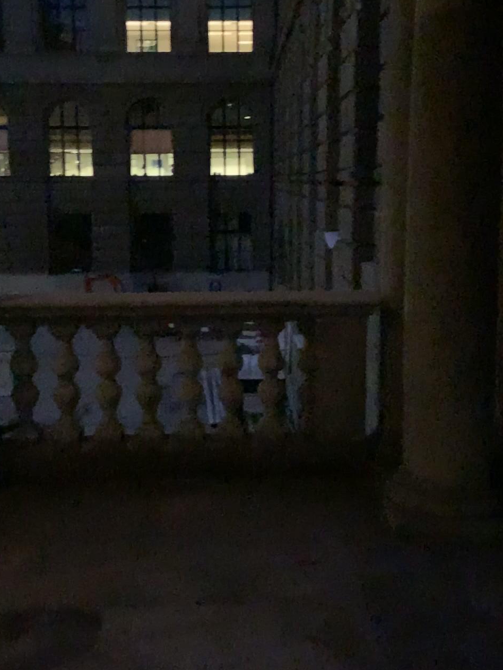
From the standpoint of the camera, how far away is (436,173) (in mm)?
3651

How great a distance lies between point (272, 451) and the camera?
4.69 metres

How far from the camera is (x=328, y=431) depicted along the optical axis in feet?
15.2

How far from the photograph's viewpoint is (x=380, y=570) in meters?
3.56

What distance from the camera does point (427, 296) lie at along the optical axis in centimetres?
374

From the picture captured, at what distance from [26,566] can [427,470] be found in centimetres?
181

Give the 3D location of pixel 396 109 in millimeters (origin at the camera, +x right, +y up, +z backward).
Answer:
(723, 1126, -4161)

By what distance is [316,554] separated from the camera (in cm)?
372

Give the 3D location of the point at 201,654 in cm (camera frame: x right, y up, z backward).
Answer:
(-17, -109, -297)

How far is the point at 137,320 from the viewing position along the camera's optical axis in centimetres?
463

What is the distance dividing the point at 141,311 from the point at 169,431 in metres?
0.69

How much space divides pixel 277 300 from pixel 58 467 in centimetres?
151

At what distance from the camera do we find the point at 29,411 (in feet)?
15.2

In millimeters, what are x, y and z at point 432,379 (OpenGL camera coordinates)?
(810, -200, -3804)

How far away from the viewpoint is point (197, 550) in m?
3.76
